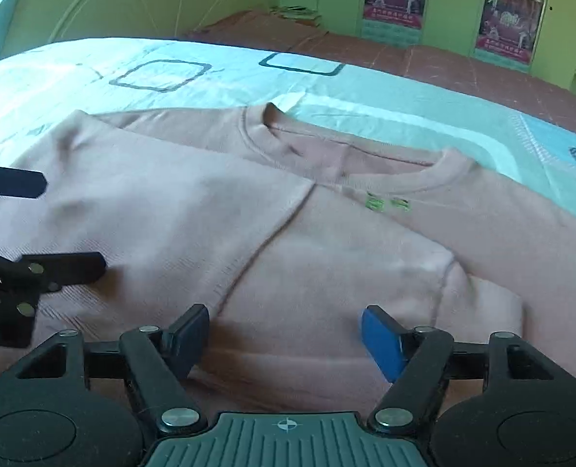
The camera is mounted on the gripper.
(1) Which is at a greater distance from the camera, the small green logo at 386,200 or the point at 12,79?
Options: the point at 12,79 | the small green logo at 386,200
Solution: the point at 12,79
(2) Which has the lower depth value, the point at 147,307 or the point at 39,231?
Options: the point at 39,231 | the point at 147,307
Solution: the point at 147,307
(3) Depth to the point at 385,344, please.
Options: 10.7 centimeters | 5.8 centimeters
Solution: 10.7 centimeters
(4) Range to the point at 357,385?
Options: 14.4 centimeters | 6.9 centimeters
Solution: 14.4 centimeters
